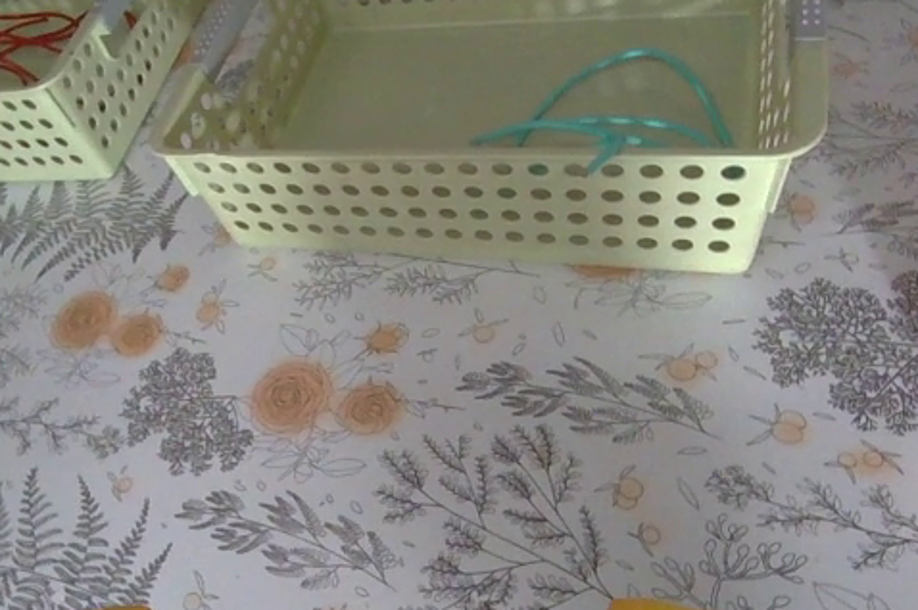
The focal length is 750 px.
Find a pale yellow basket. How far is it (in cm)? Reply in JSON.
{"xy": [429, 18], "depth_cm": 48.5}
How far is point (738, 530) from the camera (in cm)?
28.3
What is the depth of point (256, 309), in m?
0.401
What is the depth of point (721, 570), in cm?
27.7
